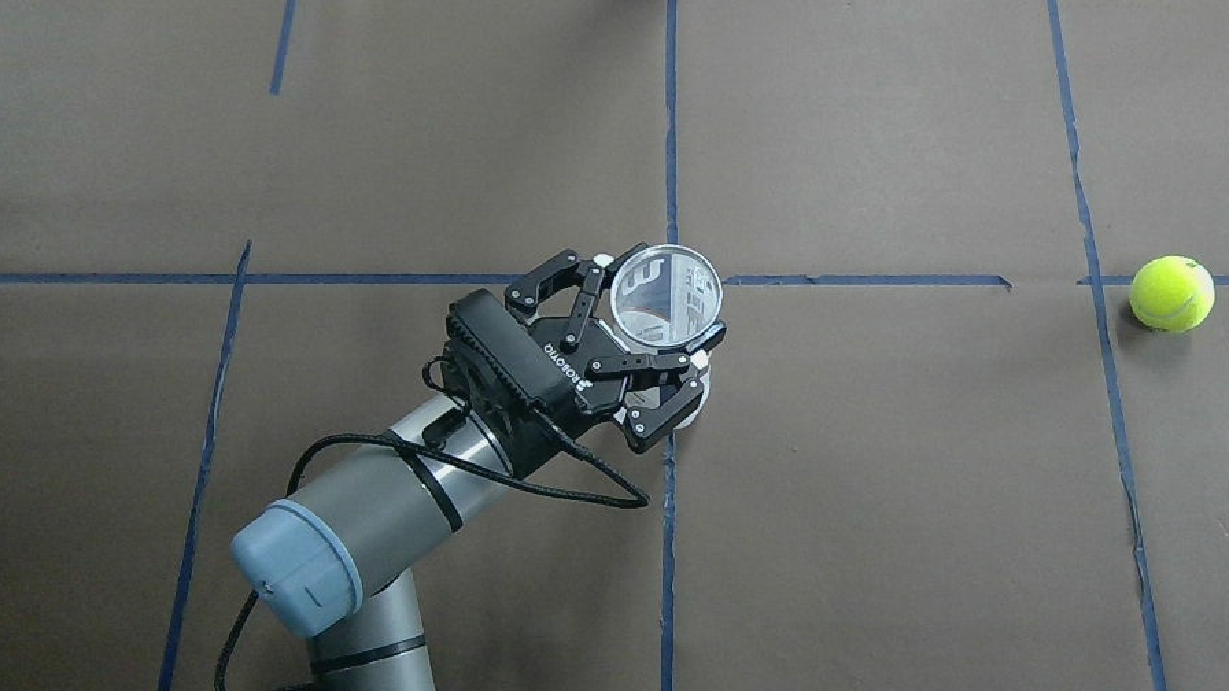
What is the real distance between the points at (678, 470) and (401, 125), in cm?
45.2
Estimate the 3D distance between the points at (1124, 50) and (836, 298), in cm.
42.2
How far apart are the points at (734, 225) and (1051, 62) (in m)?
0.381
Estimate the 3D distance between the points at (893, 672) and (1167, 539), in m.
0.265
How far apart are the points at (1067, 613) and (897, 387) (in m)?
0.236
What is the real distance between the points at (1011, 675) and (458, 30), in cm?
81.1
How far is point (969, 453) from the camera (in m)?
0.842
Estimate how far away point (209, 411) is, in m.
0.845
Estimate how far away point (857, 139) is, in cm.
95.4
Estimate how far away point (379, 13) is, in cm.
100.5
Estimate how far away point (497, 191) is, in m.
0.932
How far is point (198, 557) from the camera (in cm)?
79.8
